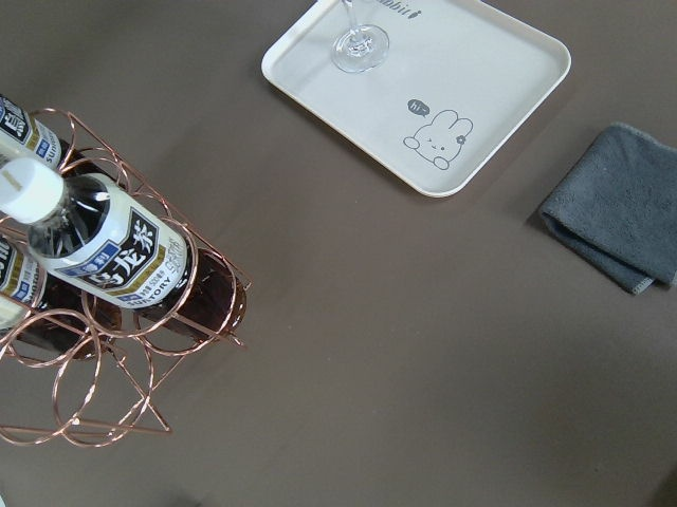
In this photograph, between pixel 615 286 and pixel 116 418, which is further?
pixel 116 418

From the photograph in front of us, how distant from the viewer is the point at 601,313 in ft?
1.397

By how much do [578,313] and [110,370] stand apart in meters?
0.468

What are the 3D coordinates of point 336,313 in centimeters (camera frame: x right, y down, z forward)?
(-0.3, 6.1, 48.3)

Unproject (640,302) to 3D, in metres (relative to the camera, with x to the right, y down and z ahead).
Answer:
(0.260, 0.044, 0.422)

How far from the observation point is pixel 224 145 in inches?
23.12

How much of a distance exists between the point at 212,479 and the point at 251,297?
0.176m

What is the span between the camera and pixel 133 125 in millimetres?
635

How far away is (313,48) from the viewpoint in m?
0.604

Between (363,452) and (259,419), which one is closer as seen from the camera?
(363,452)

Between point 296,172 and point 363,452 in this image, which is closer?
point 363,452

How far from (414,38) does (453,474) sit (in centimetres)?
46.7

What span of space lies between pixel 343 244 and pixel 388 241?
4.7 centimetres

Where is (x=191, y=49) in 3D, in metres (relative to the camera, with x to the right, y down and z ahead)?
(-0.199, -0.273, 0.657)

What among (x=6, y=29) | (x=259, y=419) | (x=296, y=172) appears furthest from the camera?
(x=6, y=29)

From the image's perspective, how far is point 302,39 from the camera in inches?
24.13

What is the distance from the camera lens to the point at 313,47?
604mm

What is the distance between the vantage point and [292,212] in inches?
21.01

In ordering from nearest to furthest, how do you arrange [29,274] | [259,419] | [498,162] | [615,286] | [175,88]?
[29,274] < [615,286] < [259,419] < [498,162] < [175,88]

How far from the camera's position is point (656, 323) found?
1.354 feet

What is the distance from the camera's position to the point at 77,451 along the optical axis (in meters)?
0.497

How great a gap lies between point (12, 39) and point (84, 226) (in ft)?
2.326

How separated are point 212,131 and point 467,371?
406 mm
